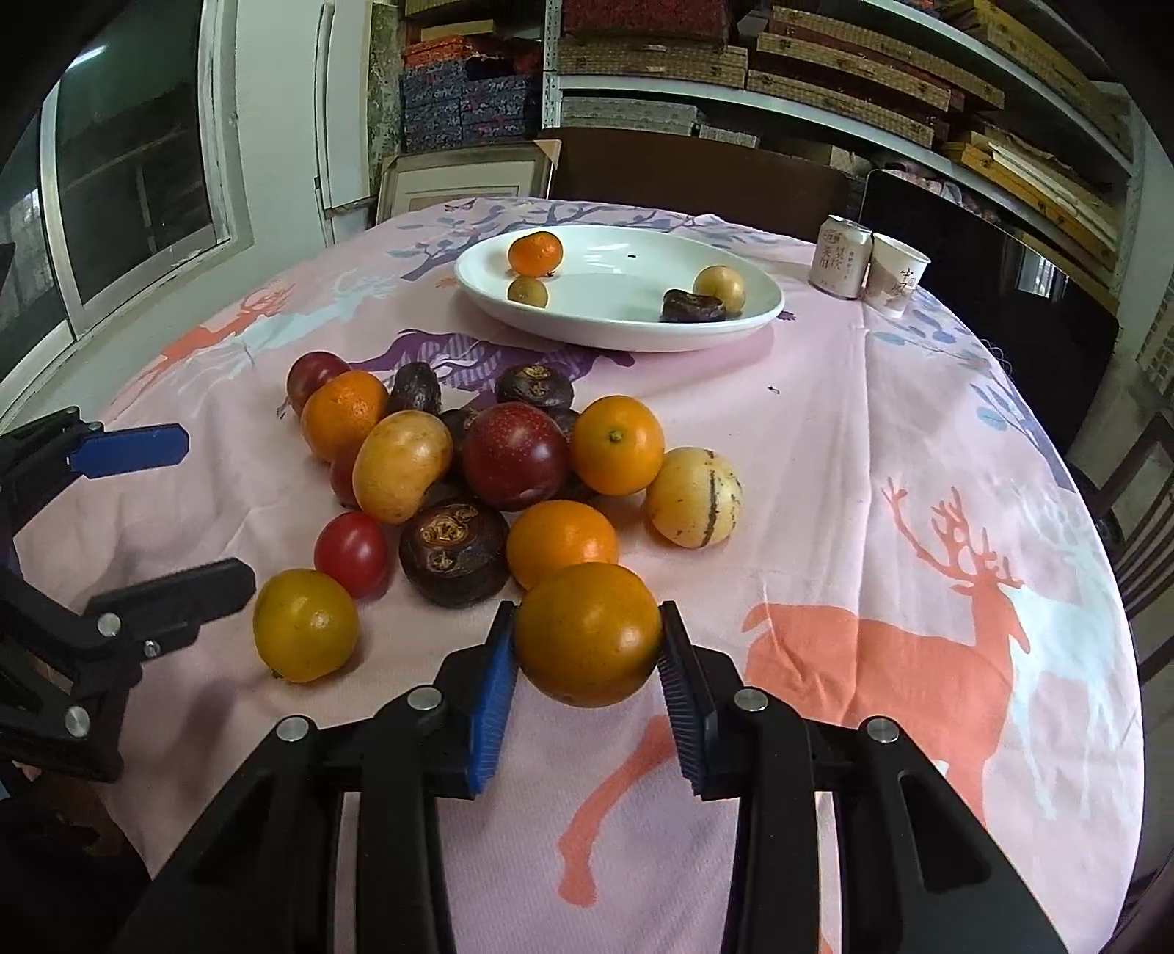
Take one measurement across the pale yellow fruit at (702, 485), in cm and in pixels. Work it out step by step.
Real size ≈ 3.7 cm
Opposite edges: (673, 542), (718, 455)
Size in the image = √((718 - 673)² + (542 - 455)²) = 98 px
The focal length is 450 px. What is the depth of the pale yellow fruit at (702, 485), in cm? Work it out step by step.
Depth = focal length × real size / size in the image = 450 × 3.7 / 98 = 17.0 cm
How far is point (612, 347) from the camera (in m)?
0.253
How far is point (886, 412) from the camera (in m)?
0.250
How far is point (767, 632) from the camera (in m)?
0.147
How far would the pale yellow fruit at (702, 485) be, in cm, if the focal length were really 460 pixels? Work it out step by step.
Depth = focal length × real size / size in the image = 460 × 3.7 / 98 = 17.4 cm
